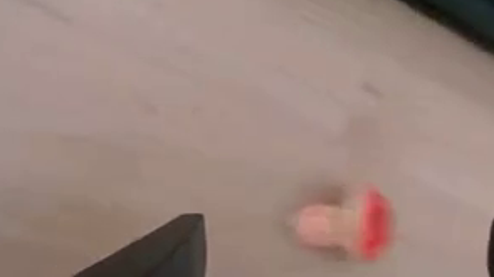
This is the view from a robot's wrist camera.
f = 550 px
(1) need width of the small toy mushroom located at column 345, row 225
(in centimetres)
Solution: 2.0 centimetres
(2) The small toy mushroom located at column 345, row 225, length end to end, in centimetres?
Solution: 3.2 centimetres
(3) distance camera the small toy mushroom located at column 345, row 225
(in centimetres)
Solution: 19.2 centimetres
